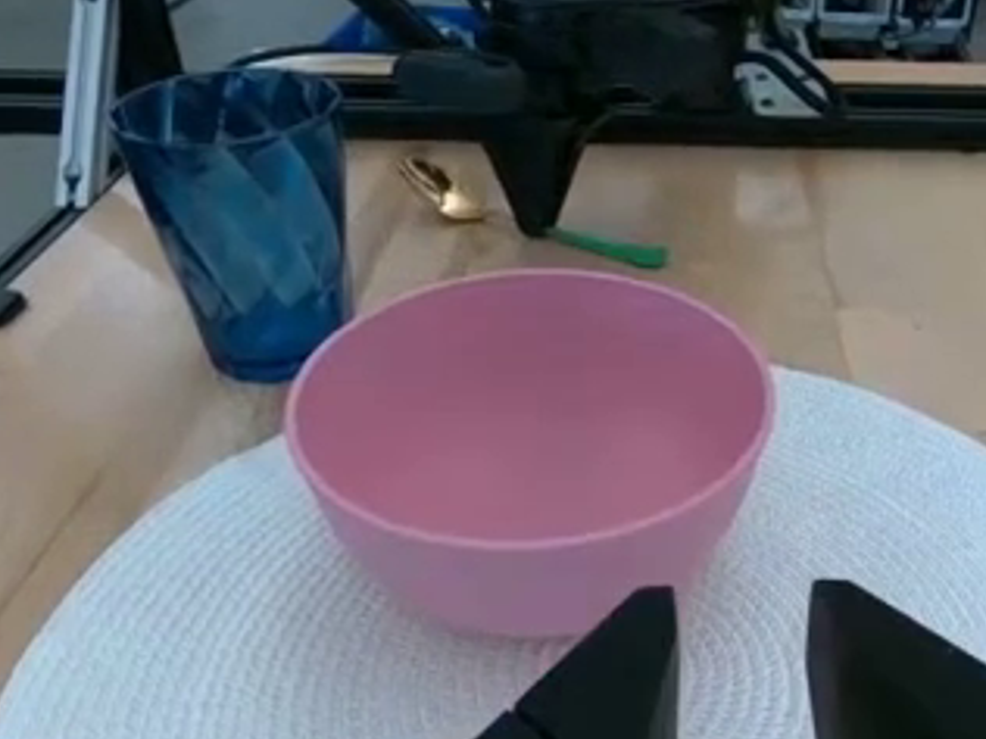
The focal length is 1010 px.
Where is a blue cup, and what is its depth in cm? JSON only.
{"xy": [244, 144], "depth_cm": 37.9}
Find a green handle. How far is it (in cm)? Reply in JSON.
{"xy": [647, 254], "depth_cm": 54.3}
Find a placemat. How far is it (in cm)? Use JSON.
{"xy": [232, 693], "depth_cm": 30.6}
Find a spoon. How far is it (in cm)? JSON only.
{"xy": [425, 176], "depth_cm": 61.9}
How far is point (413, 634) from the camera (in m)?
0.327
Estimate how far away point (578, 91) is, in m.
0.502
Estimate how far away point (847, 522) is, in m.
0.372
